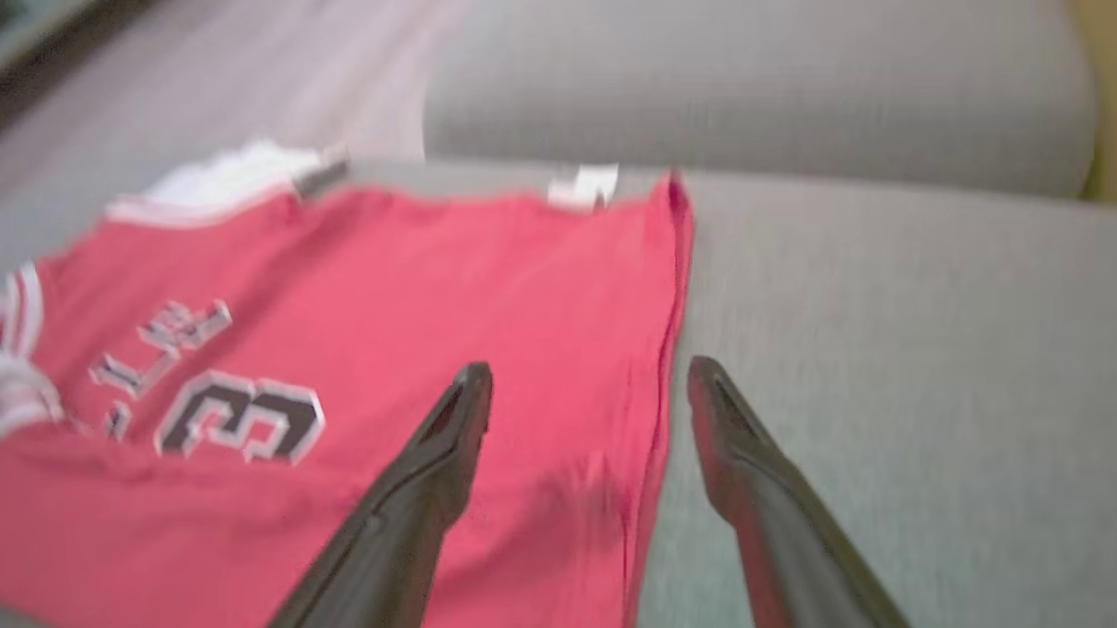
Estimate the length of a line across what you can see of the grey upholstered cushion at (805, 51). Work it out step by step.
True span: about 51.7 cm
Opposite edges: (455, 30), (1086, 68)
Span in pixels = sqrt((1086 - 455)^2 + (68 - 30)^2) = 632 px
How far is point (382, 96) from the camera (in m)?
1.089
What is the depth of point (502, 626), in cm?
15.4
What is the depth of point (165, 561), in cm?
18.2
